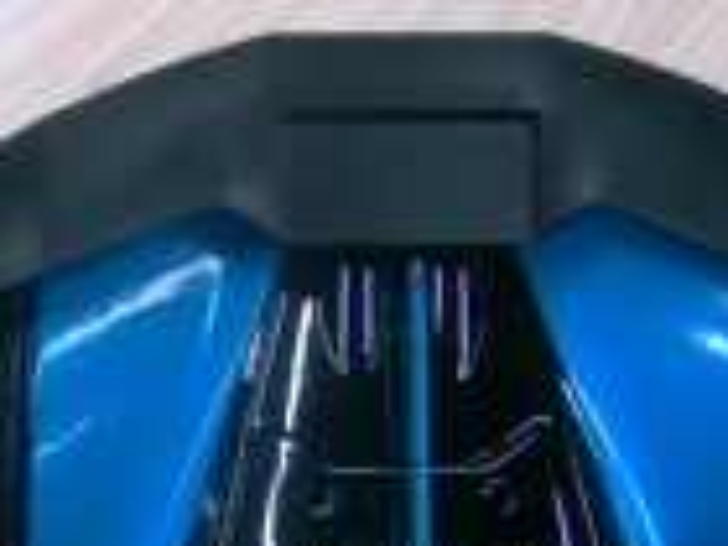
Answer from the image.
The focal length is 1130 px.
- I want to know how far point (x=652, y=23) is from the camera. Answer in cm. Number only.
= 33.7
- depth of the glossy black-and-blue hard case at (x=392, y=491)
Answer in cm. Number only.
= 7.6
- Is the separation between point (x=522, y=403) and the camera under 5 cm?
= no
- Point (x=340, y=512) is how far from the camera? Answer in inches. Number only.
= 3.0
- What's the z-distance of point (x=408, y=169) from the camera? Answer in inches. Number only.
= 3.0
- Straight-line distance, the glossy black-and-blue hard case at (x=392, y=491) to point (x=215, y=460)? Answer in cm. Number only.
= 1.2
